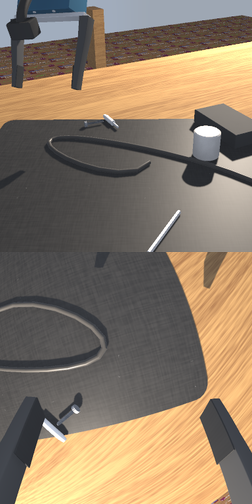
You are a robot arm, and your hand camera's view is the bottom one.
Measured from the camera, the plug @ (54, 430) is 0.161 meters away.
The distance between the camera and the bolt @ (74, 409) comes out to 0.155 meters.
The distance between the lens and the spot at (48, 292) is 0.141 meters.
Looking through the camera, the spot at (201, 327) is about 0.153 meters away.
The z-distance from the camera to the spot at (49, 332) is 0.149 meters.
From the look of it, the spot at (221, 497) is 1.322 meters from the camera.
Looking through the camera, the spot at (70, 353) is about 0.154 meters away.
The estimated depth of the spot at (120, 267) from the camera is 0.139 meters.
